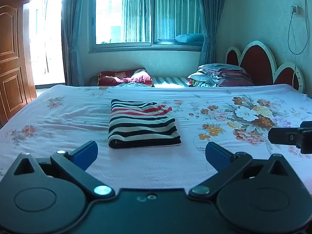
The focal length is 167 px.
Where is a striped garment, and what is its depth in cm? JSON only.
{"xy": [144, 125], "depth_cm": 52.1}
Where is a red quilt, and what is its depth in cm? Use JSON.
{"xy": [125, 78], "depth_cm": 198.3}
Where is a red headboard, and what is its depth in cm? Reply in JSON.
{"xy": [259, 63], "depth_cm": 160.5}
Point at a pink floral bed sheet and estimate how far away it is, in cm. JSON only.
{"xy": [67, 121], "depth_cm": 57.6}
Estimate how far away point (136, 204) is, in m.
0.05
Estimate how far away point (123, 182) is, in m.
0.35
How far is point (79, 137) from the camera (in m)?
0.50
